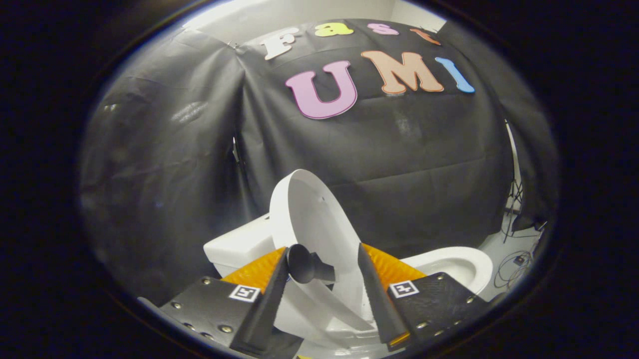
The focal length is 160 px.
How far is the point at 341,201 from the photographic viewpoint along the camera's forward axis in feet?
2.424

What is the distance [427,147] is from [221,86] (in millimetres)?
1043

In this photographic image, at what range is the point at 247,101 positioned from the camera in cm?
65.8

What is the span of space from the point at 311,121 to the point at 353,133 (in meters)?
0.203

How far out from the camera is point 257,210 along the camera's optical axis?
0.691 meters

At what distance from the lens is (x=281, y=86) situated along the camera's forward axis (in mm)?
678

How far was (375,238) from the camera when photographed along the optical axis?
72.5 centimetres

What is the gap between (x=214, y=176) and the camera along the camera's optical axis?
22.24 inches

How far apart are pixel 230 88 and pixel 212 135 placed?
337mm

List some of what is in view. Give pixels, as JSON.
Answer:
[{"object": "raised toilet lid", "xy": [314, 224]}, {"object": "tank", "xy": [239, 247]}]

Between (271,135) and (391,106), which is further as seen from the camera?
(271,135)

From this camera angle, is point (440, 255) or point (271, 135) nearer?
point (440, 255)

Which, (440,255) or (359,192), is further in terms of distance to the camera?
(359,192)

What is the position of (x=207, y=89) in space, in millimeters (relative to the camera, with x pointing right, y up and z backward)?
(-578, 553, -505)

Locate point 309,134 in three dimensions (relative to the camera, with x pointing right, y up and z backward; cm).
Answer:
(-6.6, 27.0, -70.8)

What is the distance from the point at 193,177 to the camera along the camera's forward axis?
49.9 cm

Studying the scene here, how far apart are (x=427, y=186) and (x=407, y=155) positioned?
0.174m

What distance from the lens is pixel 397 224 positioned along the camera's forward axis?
2.227 feet
